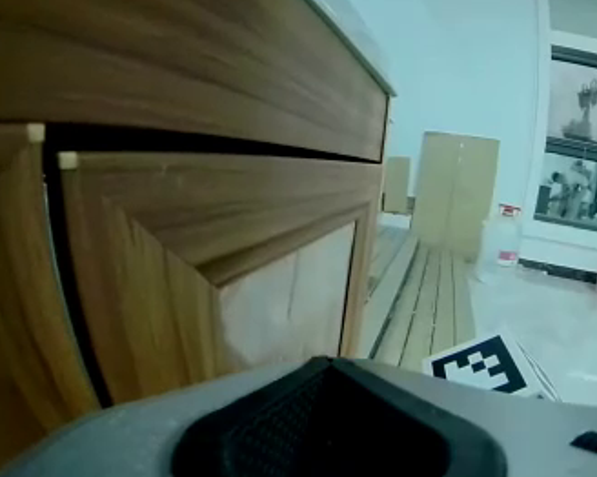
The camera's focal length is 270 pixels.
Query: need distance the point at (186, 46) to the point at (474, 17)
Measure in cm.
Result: about 266cm
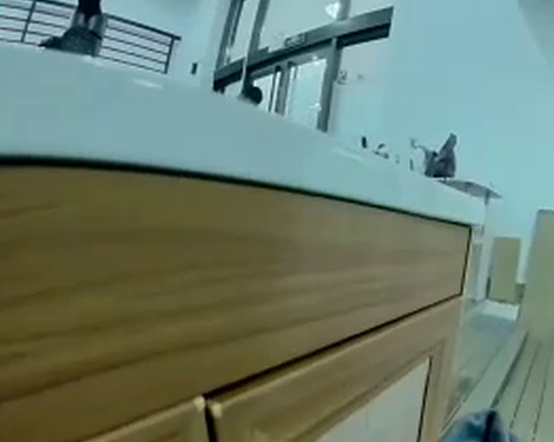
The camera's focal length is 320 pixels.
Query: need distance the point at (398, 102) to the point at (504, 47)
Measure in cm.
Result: about 97cm
